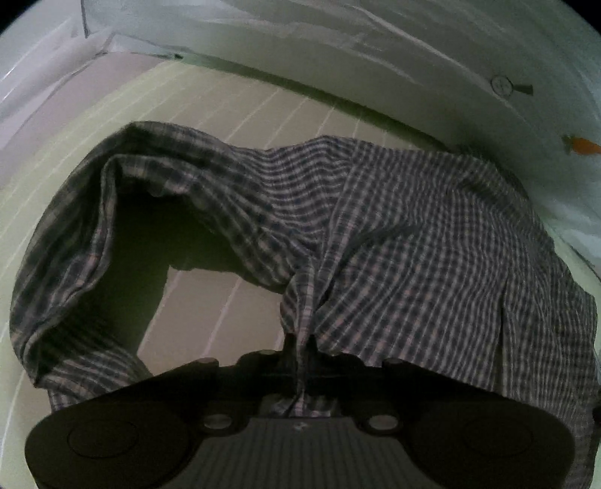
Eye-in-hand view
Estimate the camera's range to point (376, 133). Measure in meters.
Close to 0.307 meters.
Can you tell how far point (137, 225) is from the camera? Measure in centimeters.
The depth is 16.9 centimeters.
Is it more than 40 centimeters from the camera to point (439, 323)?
no
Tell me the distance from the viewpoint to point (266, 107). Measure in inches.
10.8 inches or so.
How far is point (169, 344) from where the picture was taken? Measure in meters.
It's 0.138 meters away.
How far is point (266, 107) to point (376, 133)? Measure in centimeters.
Approximately 13.5 centimeters.
